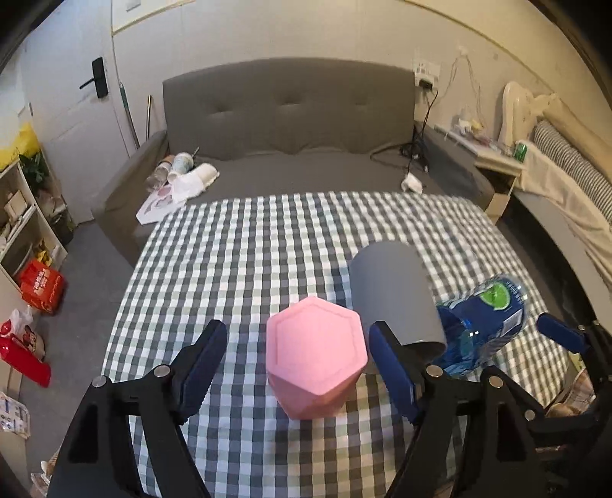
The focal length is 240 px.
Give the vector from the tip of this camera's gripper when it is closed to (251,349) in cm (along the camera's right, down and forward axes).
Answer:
(-4.1, 4.3, 6.9)

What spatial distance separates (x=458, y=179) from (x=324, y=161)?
548 millimetres

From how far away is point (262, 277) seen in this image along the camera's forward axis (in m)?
0.255

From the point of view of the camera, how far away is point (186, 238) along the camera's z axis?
30.2cm

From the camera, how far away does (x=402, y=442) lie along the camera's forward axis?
135 mm

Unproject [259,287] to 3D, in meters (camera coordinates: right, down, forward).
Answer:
(-0.041, 0.026, 0.246)

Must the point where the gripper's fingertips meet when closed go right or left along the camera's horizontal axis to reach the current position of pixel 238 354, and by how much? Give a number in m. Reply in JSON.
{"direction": "left", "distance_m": 0.053}

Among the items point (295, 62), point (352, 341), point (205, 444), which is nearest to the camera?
point (352, 341)

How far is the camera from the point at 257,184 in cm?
79.2

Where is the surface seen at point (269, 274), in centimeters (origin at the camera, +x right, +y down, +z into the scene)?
(-3.1, 1.3, 25.8)

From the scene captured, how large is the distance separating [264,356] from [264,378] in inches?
0.82

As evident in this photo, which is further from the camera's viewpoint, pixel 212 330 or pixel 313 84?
pixel 313 84

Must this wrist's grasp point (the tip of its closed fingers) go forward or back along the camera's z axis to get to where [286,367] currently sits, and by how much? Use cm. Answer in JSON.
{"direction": "back", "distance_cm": 3.1}

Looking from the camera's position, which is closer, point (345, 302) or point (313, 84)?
point (345, 302)

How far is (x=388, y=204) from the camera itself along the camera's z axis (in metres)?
0.339

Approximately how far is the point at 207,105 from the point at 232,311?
0.992m

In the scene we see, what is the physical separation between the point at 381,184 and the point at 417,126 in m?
0.464

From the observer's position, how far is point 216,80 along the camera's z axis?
0.740 m

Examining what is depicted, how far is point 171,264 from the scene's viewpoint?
0.884ft

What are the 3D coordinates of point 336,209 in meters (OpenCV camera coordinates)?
(0.055, -0.076, 0.329)

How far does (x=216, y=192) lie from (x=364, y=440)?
0.808m

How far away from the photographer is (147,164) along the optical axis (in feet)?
2.532

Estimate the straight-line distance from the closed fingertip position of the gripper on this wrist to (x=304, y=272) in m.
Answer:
0.130

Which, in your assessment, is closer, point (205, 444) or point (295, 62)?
point (205, 444)

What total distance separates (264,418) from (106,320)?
102.2 centimetres

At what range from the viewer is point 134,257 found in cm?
74.9

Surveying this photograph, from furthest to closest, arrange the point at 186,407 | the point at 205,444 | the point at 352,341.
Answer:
the point at 205,444
the point at 352,341
the point at 186,407
